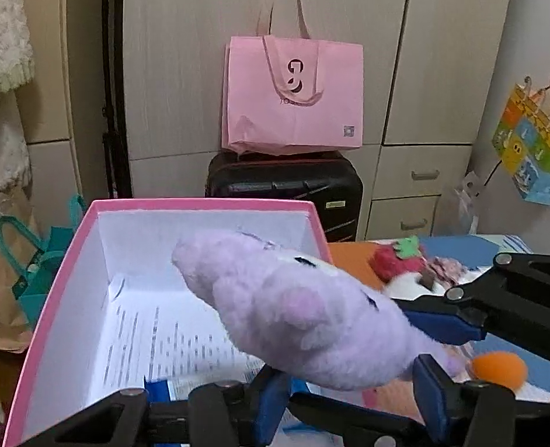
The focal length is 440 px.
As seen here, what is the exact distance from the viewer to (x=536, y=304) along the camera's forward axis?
0.445 ft

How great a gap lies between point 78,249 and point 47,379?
0.384 feet

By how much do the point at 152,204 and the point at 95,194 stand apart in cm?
97.9

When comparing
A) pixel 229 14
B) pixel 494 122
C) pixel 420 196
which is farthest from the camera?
pixel 420 196

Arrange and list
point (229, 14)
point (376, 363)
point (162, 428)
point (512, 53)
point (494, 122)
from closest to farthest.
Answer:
point (162, 428) → point (376, 363) → point (229, 14) → point (512, 53) → point (494, 122)

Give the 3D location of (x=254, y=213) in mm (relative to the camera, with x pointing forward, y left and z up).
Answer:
(387, 18, 9)

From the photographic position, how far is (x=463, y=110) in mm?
1206

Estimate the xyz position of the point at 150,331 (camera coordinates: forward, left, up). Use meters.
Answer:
(0.384, 0.117, -0.096)

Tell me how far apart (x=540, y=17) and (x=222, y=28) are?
84.8 centimetres

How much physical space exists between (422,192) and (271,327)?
1.298 meters

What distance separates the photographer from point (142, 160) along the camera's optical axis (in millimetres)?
1057

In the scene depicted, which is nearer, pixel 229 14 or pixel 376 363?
pixel 376 363

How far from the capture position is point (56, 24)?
2.985 feet

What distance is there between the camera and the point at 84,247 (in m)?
0.342

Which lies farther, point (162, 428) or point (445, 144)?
point (445, 144)

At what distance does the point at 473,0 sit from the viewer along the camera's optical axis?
3.305ft

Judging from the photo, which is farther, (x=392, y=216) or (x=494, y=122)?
(x=392, y=216)

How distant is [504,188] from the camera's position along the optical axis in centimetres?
116.4

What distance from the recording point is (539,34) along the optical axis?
958mm

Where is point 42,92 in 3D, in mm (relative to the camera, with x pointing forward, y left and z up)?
(998, 624, 350)

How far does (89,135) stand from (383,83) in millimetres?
833

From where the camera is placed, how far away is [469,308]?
0.153m

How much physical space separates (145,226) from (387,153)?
97.2 cm
